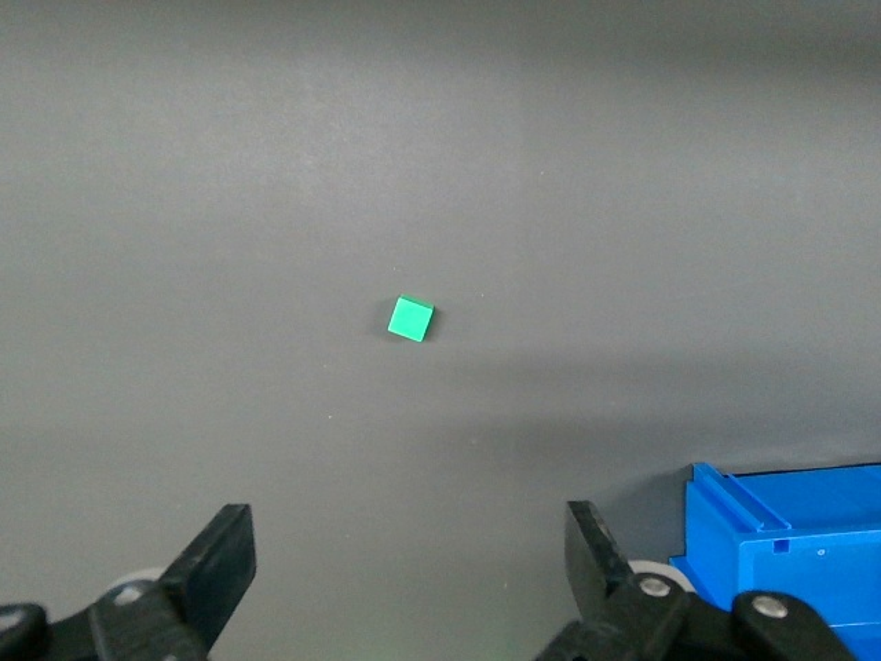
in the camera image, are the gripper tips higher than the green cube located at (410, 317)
no
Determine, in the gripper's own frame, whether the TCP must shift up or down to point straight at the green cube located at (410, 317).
up
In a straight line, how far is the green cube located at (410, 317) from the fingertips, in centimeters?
39.6
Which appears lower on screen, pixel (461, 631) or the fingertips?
pixel (461, 631)
